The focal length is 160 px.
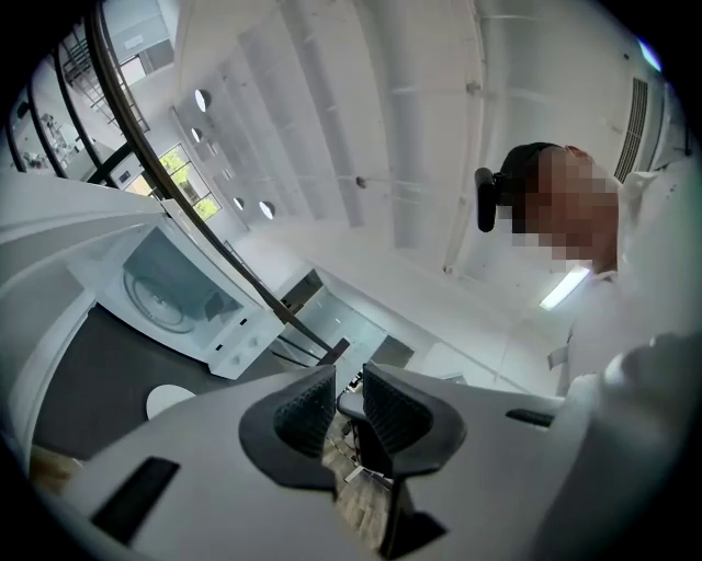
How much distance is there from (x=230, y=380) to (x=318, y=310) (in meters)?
4.72

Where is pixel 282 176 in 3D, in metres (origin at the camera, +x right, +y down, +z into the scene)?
(-1.750, -2.775, 3.701)

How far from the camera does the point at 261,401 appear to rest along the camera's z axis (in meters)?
0.06

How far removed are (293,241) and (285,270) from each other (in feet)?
2.86

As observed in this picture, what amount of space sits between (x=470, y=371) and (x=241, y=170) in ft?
24.99

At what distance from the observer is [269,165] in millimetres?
3571

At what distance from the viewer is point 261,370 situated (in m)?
0.68

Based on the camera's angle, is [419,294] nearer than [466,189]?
No

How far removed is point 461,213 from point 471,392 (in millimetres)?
2684

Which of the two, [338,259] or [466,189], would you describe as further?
[338,259]

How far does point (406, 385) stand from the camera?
74mm

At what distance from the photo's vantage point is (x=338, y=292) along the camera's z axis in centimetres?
480.4

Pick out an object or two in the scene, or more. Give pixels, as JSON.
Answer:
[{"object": "white ribbed ceiling", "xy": [362, 99]}]

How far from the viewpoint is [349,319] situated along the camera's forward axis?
4.84 meters

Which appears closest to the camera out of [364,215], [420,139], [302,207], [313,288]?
[420,139]

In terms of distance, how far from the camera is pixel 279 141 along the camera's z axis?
2.87m

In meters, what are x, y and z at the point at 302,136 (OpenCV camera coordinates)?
(-0.940, -2.909, 2.568)

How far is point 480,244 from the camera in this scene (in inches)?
81.99
